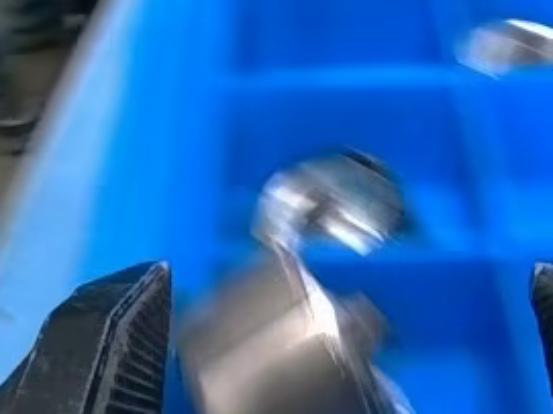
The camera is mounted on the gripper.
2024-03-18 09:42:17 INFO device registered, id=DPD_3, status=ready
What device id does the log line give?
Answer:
The device id in the log line is DPD_3.
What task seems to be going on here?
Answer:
A gripper seems to be moving over a blue surface, perhaps to pick up one of the shiny objects.
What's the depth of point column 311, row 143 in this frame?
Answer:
18.3 centimetres
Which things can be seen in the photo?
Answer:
There are two dark gripper fingers, some shiny silvery objects, a blurry brownish-grey shape and a blue surface with a grid pattern.
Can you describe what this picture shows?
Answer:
It's a motion-blurred view between two dark gripper fingers, looking at shiny silvery objects and a brownish-grey blocky shape on a bright blue, grid-like surface.
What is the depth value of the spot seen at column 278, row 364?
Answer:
10.3 centimetres
